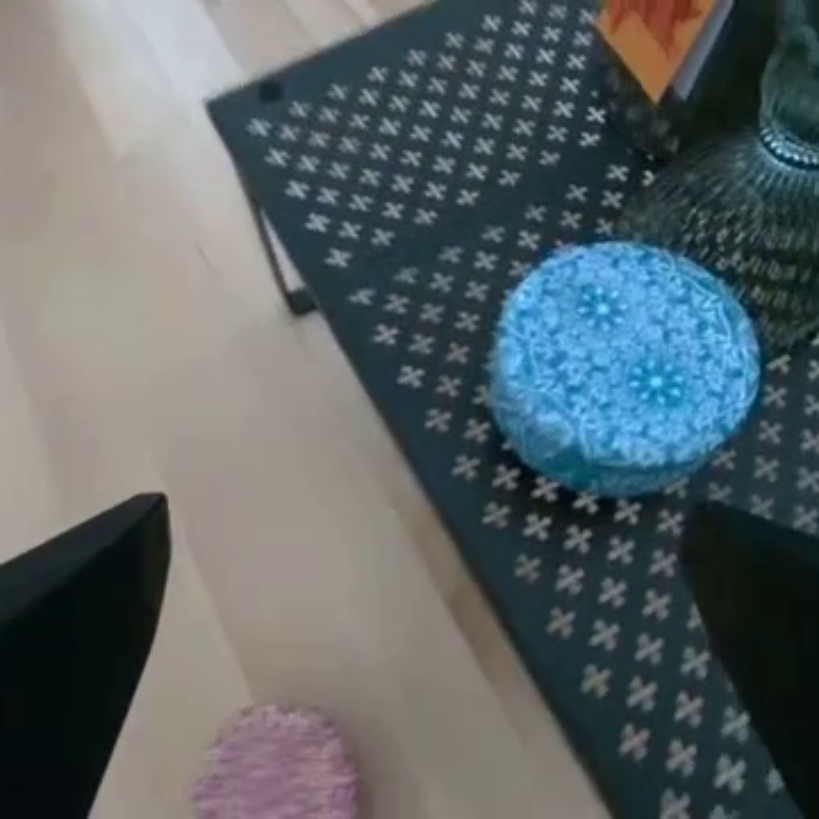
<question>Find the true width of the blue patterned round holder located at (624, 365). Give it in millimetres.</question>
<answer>Just about 63 millimetres.</answer>
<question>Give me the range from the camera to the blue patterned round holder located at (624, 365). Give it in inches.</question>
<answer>That's 7.0 inches.</answer>
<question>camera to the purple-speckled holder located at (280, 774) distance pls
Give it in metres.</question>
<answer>It's roughly 0.272 metres from the lens.</answer>
